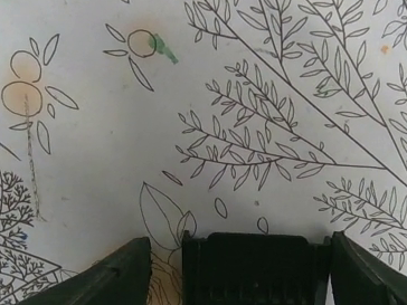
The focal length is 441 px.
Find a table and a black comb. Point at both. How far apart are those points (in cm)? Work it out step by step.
Table: pixel (389, 50), depth ≈ 13.0 cm
Black comb: pixel (252, 283), depth ≈ 14.5 cm
Difference across the image ≈ 8.3 cm
Depth difference = 14.5 − 13.0 = 1.5 cm
Distance = √(difference across the image² + depth difference²) = √(8.3² + 1.5²) = 8.4 cm
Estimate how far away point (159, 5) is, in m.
0.126
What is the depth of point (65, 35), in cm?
12.9
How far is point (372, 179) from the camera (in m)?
0.144
